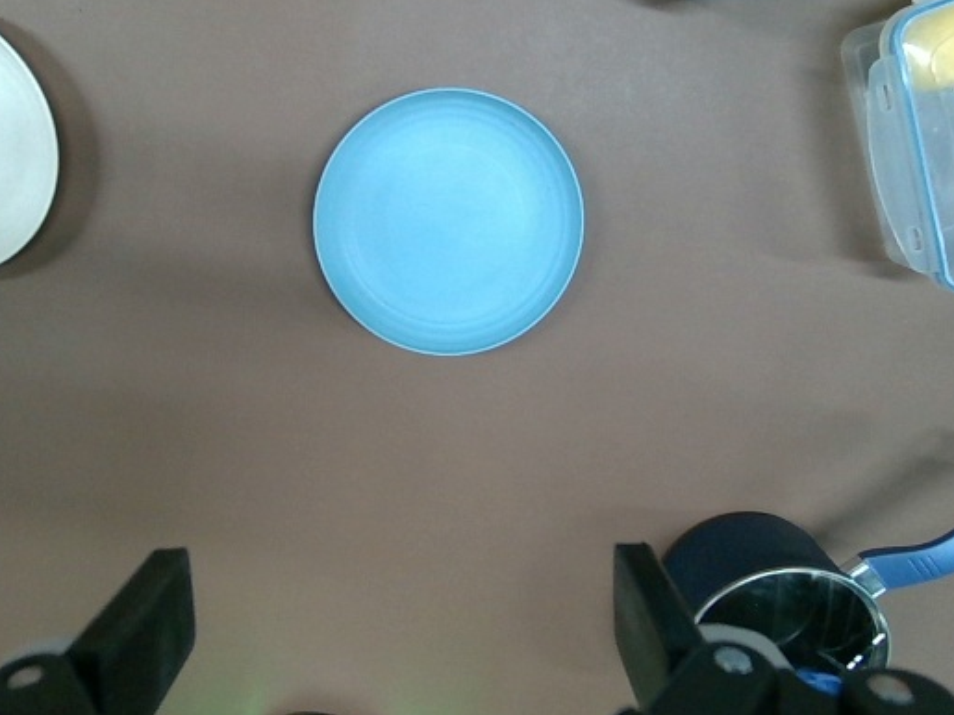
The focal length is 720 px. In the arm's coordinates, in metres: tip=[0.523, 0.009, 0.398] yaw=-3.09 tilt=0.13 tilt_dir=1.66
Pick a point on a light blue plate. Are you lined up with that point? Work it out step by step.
Light blue plate: at (449, 221)
Spot straight below the gripper: (430, 243)
Error right in the image ≈ 0.015 m
Error up in the image ≈ 0.016 m
Image right, in the arm's axes = (cos(yaw), sin(yaw)) = (cos(-3.09), sin(-3.09)) = (-0.999, -0.052)
Image up, in the arm's axes = (-sin(yaw), cos(yaw)) = (0.052, -0.999)
Move = error right * image right + error up * image up = 0.015 * (-0.999, -0.052) + 0.016 * (0.052, -0.999) = (-0.014, -0.017) m
Target = tip + move = (0.523, 0.009) + (-0.014, -0.017) = (0.509, -0.008) m
Distance to move = sqrt((-0.014)^2 + (-0.017)^2) = 0.022 m
Lined up (within 0.02 m)? 0.022 >= 0.02, so no
